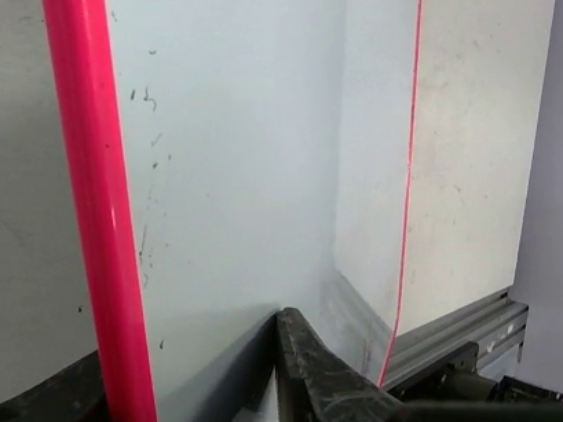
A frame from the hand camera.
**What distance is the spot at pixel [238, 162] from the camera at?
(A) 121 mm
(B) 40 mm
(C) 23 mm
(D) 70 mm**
A

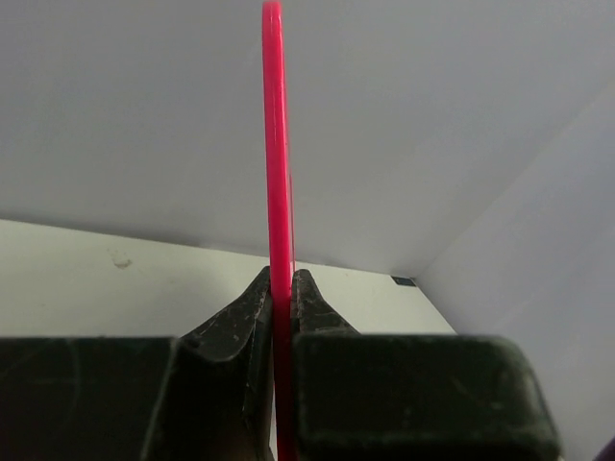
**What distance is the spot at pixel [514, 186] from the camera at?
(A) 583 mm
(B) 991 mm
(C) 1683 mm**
B

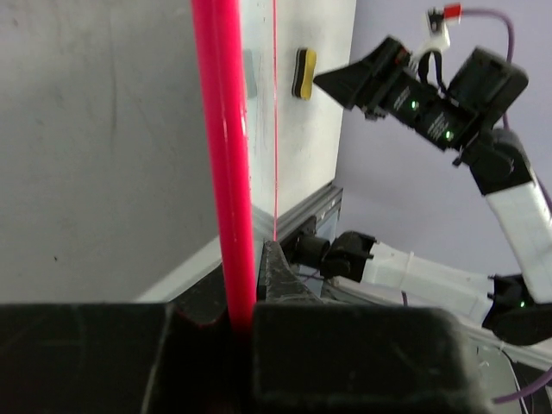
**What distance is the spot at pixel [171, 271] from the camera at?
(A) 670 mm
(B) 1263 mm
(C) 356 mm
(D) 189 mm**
C

